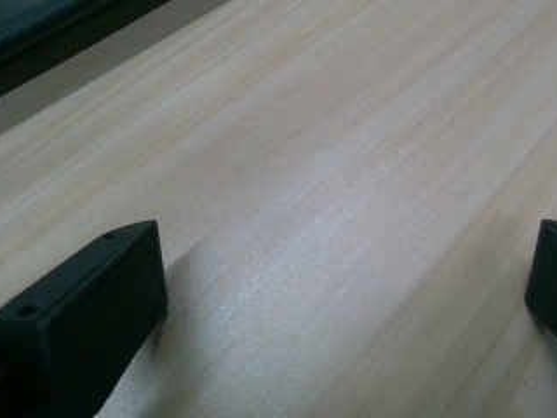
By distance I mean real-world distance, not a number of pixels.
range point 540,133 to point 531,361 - 7 centimeters.
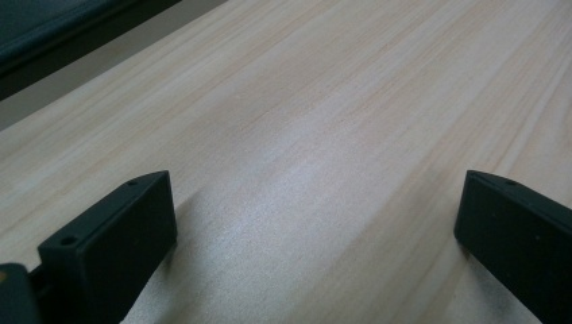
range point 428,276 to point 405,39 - 11 centimeters.
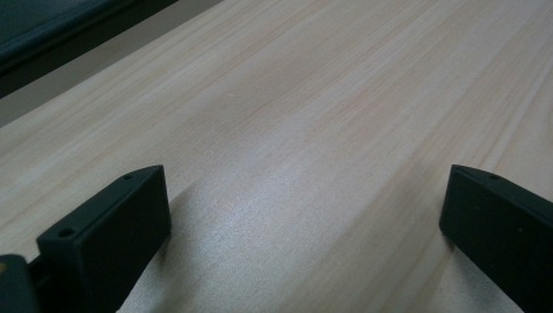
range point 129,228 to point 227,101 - 7 centimeters.
